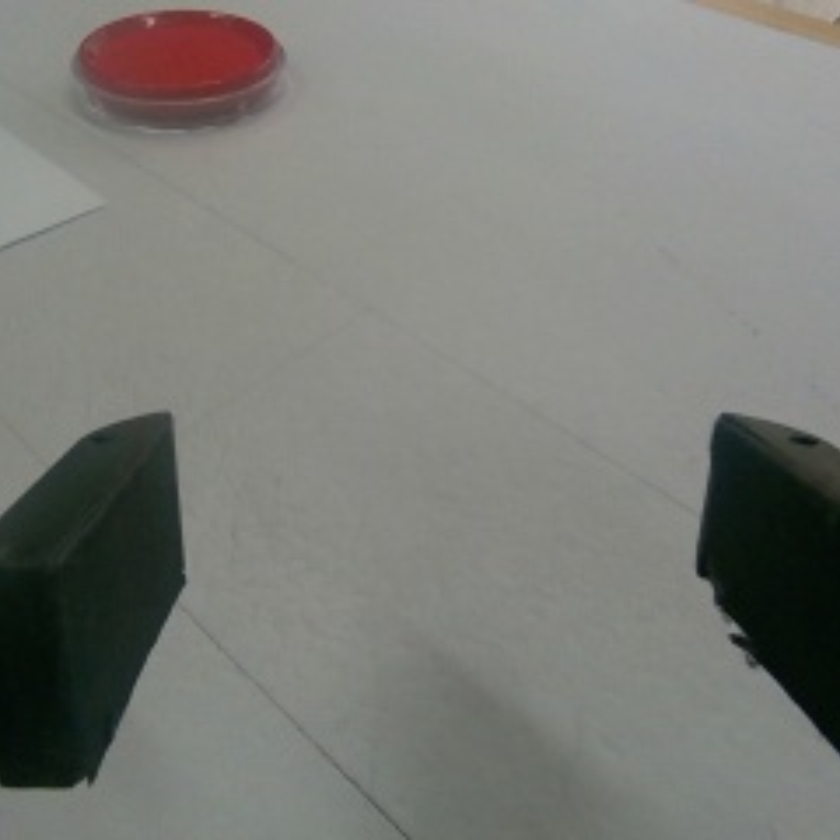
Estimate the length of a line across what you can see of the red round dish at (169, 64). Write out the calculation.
Physical size ≈ 7.3 cm
Opposite edges: (78, 66), (278, 66)
Apparent size = 278 − 78 = 200 px
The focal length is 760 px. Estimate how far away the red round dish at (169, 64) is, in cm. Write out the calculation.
Distance from the camera = focal length × physical size / apparent size = 760 × 7.3 / 200 = 27.7 cm
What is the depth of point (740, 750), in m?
0.132
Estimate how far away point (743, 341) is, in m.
0.207
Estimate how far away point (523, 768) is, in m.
0.129
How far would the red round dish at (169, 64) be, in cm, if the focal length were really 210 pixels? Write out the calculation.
Distance from the camera = focal length × physical size / apparent size = 210 × 7.3 / 200 = 7.7 cm
